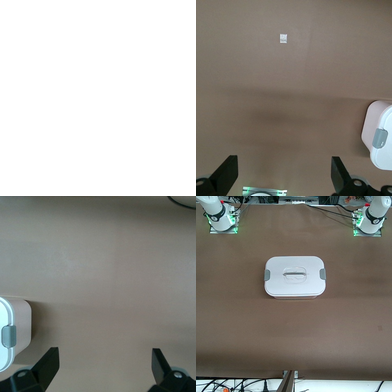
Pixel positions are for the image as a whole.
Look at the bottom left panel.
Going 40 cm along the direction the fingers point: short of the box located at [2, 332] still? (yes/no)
No

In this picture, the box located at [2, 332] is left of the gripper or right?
left

